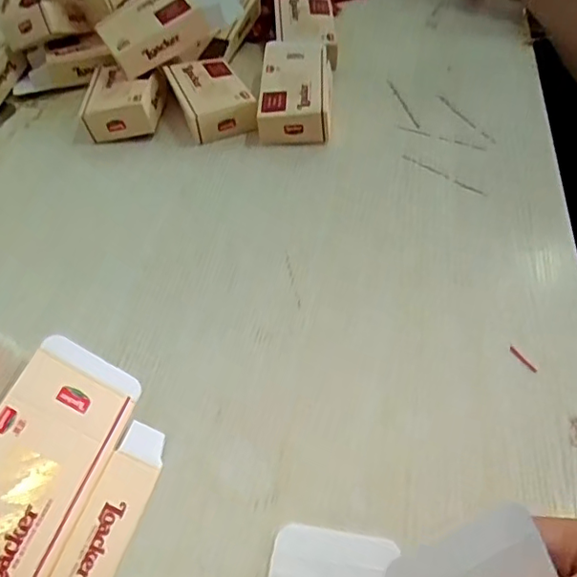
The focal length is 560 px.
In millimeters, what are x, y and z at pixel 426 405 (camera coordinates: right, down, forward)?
(93, 78, 372)

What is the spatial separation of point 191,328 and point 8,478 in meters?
0.16

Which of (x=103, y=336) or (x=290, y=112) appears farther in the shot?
(x=290, y=112)

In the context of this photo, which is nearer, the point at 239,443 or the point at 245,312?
the point at 239,443

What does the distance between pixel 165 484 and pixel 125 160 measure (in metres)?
0.36

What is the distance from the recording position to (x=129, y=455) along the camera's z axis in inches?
13.53

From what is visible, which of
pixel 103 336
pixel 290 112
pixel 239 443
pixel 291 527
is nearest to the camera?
pixel 291 527

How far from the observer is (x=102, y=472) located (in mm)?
332

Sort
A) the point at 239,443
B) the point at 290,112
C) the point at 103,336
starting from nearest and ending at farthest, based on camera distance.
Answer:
1. the point at 239,443
2. the point at 103,336
3. the point at 290,112

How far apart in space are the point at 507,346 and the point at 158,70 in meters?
0.46

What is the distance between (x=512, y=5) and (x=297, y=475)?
24.72 inches

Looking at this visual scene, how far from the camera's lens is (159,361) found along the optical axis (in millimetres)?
397

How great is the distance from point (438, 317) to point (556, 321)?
8.3 cm

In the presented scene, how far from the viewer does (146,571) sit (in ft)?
1.02

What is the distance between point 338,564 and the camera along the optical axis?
1.001 ft

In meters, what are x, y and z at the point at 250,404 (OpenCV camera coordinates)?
(-0.025, 0.078, 0.372)

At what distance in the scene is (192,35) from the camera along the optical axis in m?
0.61

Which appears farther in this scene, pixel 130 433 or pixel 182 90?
pixel 182 90

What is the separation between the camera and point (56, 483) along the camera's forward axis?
31.5 centimetres

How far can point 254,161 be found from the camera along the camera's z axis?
0.55 metres

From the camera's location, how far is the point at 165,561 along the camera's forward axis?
1.025 ft

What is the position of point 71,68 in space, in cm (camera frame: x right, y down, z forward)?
(-24.6, -25.0, 63.0)

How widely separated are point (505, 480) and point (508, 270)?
0.572 ft
